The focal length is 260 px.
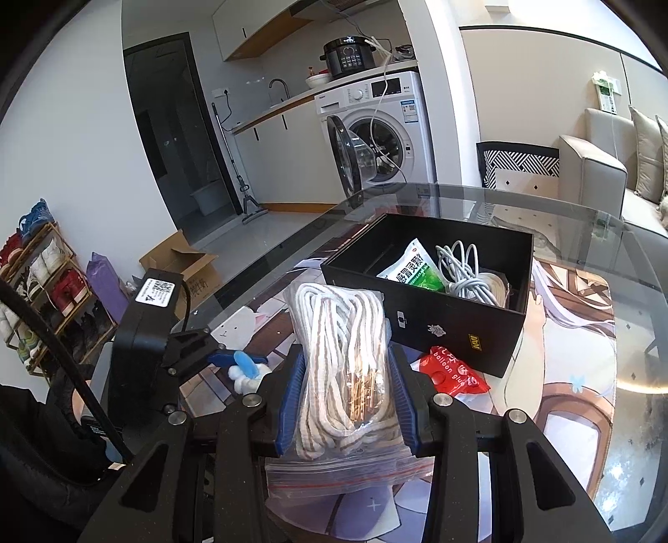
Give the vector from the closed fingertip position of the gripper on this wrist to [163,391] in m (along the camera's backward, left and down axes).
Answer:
(-0.014, 0.137, 0.039)

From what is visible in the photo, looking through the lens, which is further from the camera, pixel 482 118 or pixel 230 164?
pixel 230 164

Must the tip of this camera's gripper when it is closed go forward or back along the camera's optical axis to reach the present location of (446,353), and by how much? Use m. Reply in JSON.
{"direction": "forward", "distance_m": 0.054}

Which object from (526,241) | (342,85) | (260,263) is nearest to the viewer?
(526,241)

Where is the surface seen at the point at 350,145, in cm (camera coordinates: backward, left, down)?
(-91.4, -1.3, -57.8)

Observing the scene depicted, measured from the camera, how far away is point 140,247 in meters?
1.14

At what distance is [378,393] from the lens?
10.5 centimetres

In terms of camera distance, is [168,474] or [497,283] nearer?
[168,474]

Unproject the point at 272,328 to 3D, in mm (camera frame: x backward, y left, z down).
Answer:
(-296, 89, 46)

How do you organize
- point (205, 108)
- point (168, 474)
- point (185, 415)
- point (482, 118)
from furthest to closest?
point (205, 108) → point (482, 118) → point (185, 415) → point (168, 474)

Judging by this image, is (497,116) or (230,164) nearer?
(497,116)

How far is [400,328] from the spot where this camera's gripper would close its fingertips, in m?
0.10

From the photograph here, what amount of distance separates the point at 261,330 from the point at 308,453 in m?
0.22

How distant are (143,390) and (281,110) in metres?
1.88

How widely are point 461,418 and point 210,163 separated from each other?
112.41 inches

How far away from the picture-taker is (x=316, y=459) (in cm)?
9.2

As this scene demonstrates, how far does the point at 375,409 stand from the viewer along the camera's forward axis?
101 mm

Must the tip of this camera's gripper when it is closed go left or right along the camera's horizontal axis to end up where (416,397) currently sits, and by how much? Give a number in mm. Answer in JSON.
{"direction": "right", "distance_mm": 23}

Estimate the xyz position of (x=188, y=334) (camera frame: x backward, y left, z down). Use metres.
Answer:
(-0.215, 0.156, 0.044)

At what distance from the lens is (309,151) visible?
1540 mm

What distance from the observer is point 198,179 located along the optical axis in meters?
2.21

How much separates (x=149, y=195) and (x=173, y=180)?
126.2 cm

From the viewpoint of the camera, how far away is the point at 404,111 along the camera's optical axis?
3.045 feet

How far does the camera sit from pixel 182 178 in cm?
209.3

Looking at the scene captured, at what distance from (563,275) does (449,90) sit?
0.99 metres

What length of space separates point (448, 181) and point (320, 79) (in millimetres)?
951

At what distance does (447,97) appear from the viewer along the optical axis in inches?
31.54
